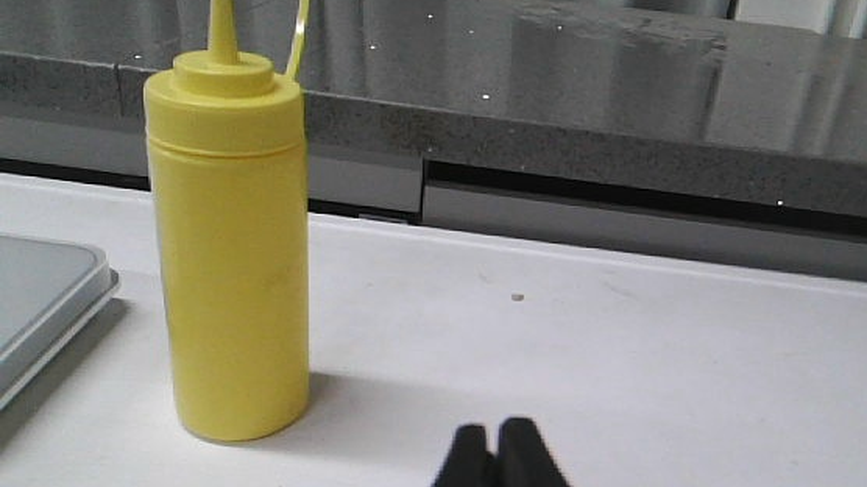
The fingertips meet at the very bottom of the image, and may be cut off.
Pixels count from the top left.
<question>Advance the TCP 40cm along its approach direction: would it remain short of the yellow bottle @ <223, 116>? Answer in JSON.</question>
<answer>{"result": false}</answer>
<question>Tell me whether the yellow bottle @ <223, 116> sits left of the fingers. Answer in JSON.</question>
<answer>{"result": true}</answer>
